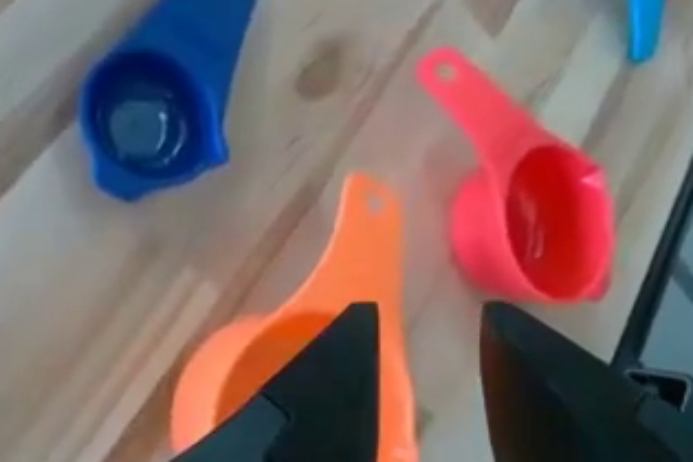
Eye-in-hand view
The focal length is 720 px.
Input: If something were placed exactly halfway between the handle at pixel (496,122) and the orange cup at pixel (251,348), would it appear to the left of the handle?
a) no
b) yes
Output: b
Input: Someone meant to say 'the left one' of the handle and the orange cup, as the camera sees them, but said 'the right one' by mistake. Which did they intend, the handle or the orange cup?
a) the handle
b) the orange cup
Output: b
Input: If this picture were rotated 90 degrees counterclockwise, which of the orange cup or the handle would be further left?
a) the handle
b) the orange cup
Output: a
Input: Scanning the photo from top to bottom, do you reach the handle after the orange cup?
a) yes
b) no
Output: b
